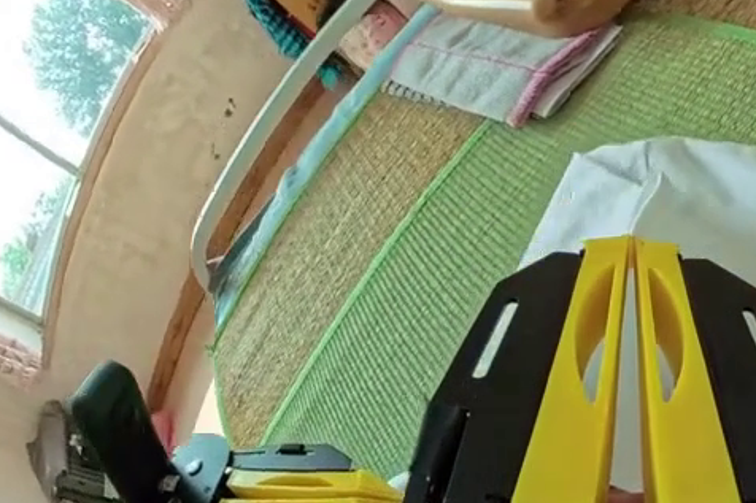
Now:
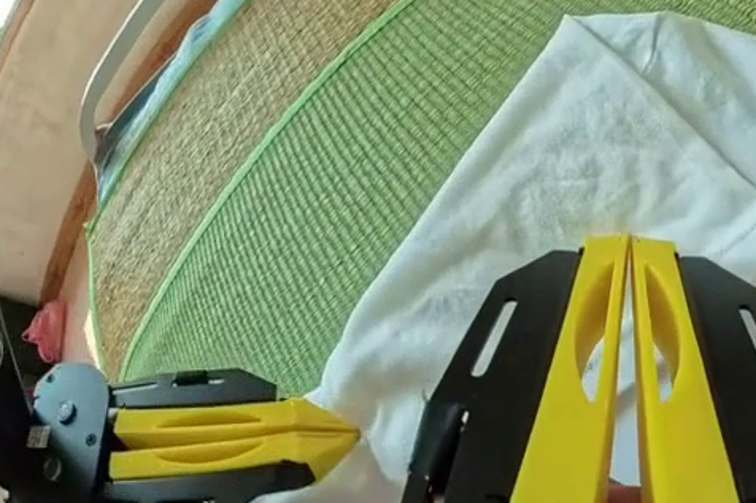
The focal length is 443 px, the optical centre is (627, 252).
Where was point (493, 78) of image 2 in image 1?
[538, 206]
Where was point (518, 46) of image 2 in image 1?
[553, 178]
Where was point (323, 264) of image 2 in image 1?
[429, 364]
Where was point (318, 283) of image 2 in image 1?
[427, 374]
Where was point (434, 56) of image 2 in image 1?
[493, 193]
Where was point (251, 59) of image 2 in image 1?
[346, 202]
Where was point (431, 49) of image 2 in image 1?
[489, 188]
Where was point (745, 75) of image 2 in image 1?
[717, 175]
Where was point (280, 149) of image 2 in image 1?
[384, 276]
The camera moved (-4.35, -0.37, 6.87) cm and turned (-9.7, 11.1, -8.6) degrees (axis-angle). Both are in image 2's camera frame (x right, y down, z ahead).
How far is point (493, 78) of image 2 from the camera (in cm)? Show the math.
Match in image 1: (538, 206)
Lens distortion: too large to triangulate
Depth by eye ≈ 24.1 cm
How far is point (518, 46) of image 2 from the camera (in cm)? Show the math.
Match in image 1: (553, 178)
Lens distortion: too large to triangulate
Depth by eye ≈ 24.5 cm
